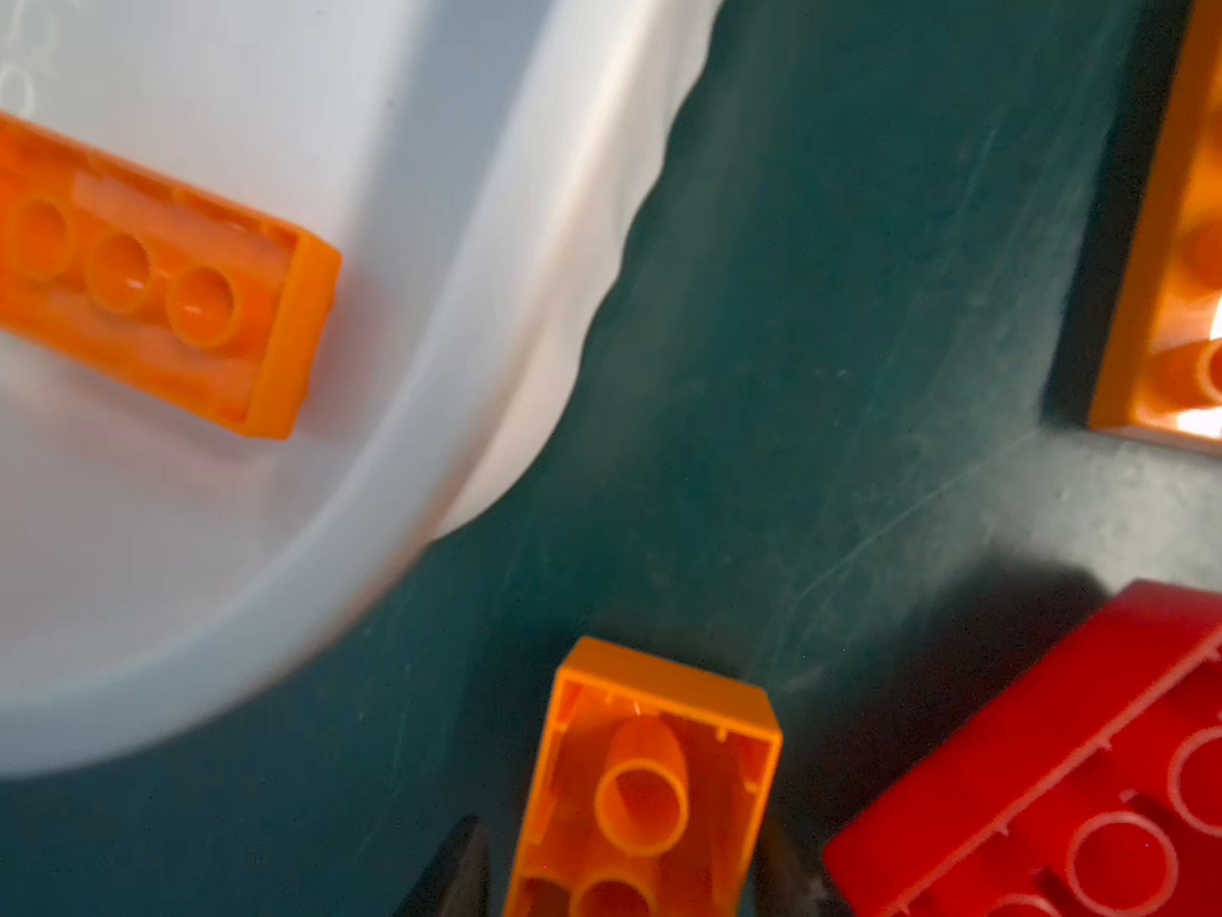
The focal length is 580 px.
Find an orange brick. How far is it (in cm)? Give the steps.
Position in the image: (151, 279)
Opposite edges: (93, 368), (167, 177)
Size in pixels = sqrt((167 - 93)**2 + (368 - 177)**2) = 205 px
Physical size ~ 3.0 cm
Distance = focal length * physical size / size in pixels = 580 * 3.0 / 205 = 8.5 cm
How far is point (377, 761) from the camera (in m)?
0.11
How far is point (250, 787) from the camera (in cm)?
11.4
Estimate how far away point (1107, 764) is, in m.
0.08
